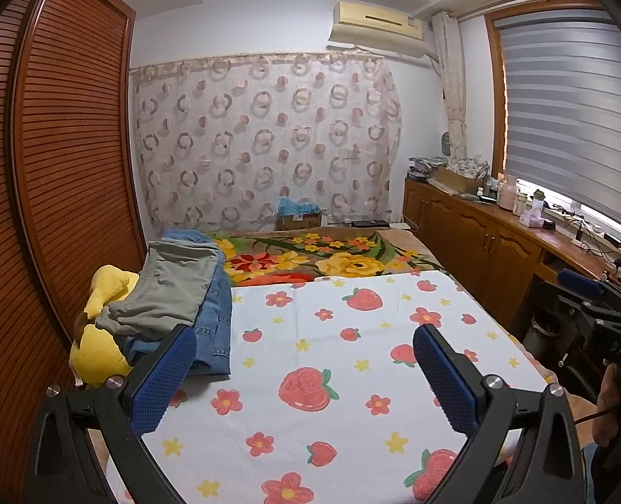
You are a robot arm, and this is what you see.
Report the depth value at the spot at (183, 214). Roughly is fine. The spot at (183, 214) sits about 197 cm away.
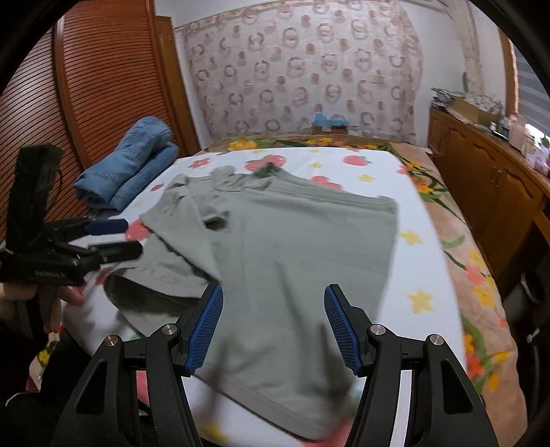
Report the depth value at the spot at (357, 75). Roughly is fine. The spot at (357, 75) sits about 140 cm away.
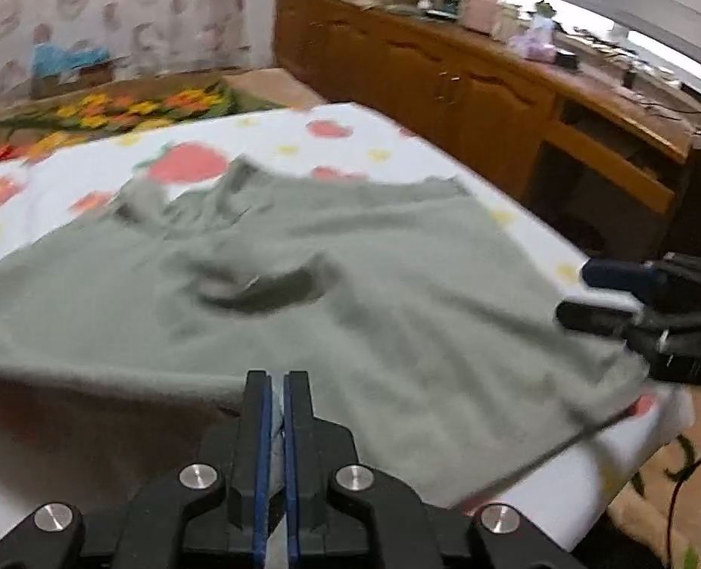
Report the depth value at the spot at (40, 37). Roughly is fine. The spot at (40, 37) sits about 136 cm away.
